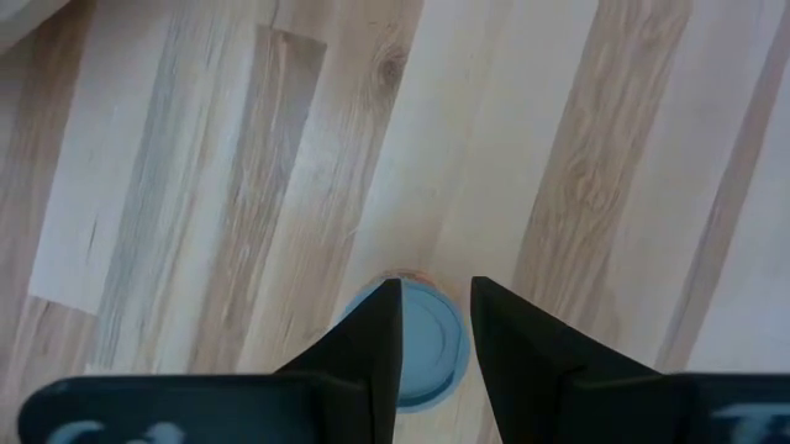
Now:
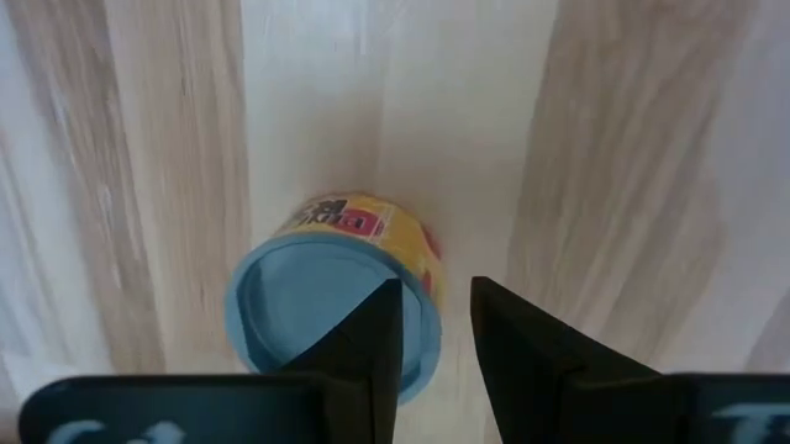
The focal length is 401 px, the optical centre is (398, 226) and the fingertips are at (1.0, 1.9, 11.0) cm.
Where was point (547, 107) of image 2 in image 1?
[529, 240]
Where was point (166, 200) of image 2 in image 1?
[287, 261]
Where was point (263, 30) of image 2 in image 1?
[385, 178]
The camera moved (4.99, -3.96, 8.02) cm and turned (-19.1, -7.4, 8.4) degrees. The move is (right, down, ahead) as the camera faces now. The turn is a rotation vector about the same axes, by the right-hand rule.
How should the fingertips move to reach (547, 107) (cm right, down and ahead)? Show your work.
In image 1: (529, 240)
Lens distortion: small
With the camera's turn undone = (529, 240) rotated by (19.1, 7.4, -8.4) degrees = (589, 74)
Shift in x = 589 − 547 = 42 px
Pixels from centre = 589 − 398 = 191 px
Depth = (focal length × move right − pixels from centre × move ahead) ÷ shift = (401 × 4.99 − 191 × 8.02) ÷ 42 = (2000.99 − 1531.82) ÷ 42 = 469.17 ÷ 42 = 11.2 cm
Right of the camera = (x − centre x) × depth ÷ focal length = (547 − 398) × 11.2 ÷ 401 = 4.2 cm
Down from the camera = (y − centre y) × depth ÷ focal length = (107 − 226) × 11.2 ÷ 401 = -3.3 cm
Offset = (right, down, depth) − fingertips = (4.2, -3.3, 11.2) − (1.0, 1.9, 11.0) = (3.2, -5.2, 0.2) cm
Would closing now pinch that exact spot? no
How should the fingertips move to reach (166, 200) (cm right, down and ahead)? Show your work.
In image 1: (287, 261)
Lens distortion: small
With the camera's turn undone = (287, 261) rotated by (19.1, 7.4, -8.4) degrees = (336, 139)
Shift in x = 336 − 166 = 170 px
Pixels from centre = 336 − 398 = -62 px
Depth = (focal length × move right − pixels from centre × move ahead) ÷ shift = (401 × 4.99 − (-62) × 8.02) ÷ 170 = (2000.99 − (-497.24)) ÷ 170 = 2498.23 ÷ 170 = 14.7 cm
Right of the camera = (x − centre x) × depth ÷ focal length = (166 − 398) × 14.7 ÷ 401 = -8.5 cm
Down from the camera = (y − centre y) × depth ÷ focal length = (200 − 226) × 14.7 ÷ 401 = -1.0 cm
Offset = (right, down, depth) − fingertips = (-8.5, -1.0, 14.7) − (1.0, 1.9, 11.0) = (-9.5, -2.9, 3.7) cm
Would closing now pinch that exact spot? no
